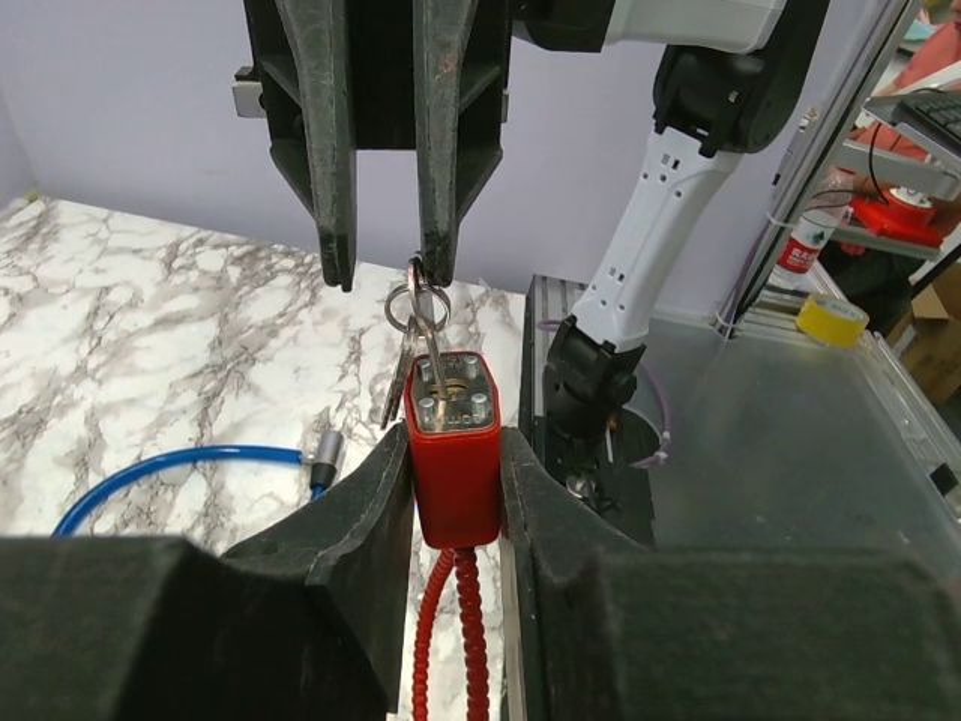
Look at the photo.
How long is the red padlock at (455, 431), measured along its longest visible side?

~0.042 m

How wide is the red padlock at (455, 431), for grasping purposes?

~0.017 m

